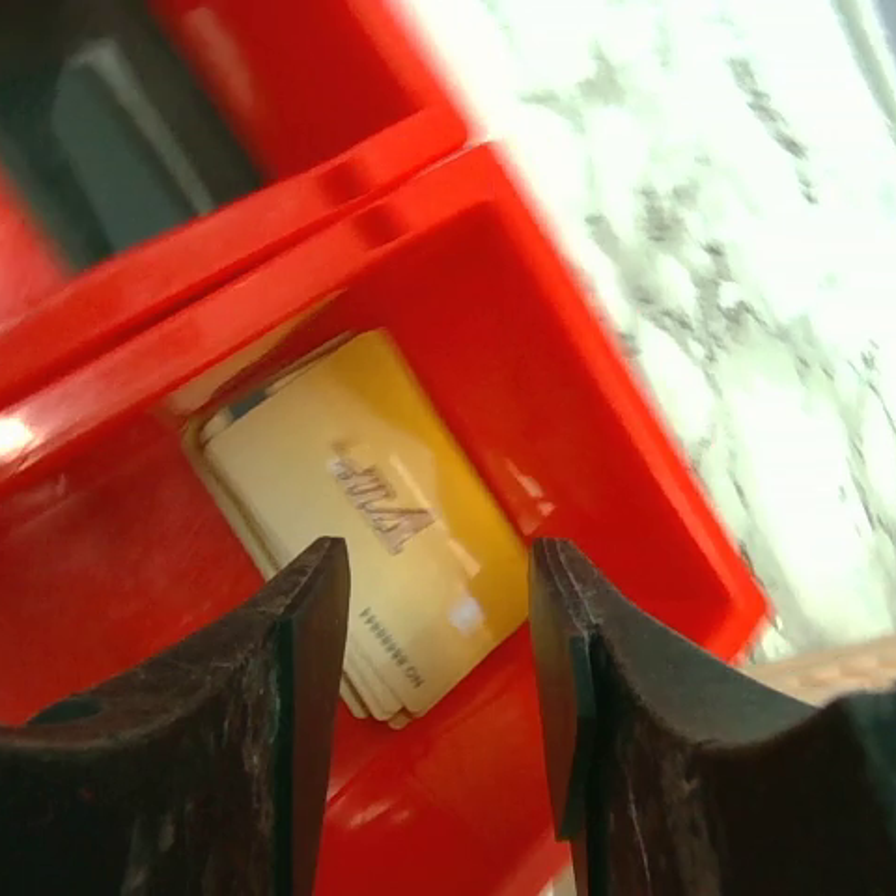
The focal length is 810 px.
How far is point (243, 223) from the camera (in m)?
0.136
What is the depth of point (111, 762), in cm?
5.2
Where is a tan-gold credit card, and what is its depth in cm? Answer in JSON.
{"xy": [336, 462], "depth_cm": 20.5}
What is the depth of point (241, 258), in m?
0.135
